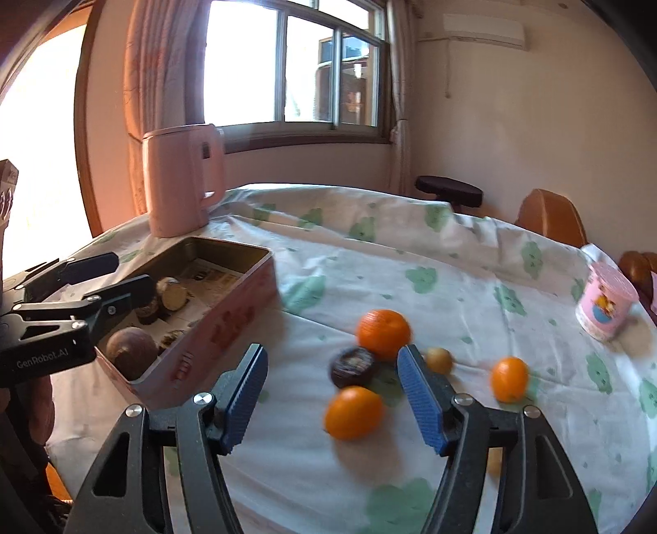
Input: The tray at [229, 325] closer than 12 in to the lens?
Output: Yep.
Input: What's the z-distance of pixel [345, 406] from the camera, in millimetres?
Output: 141 mm.
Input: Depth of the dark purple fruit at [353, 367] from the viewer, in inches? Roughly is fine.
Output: 7 in.
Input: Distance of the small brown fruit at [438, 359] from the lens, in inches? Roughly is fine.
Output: 7 in.
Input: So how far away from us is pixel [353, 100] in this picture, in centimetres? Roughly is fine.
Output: 168 cm.
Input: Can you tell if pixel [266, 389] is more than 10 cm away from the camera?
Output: Yep.
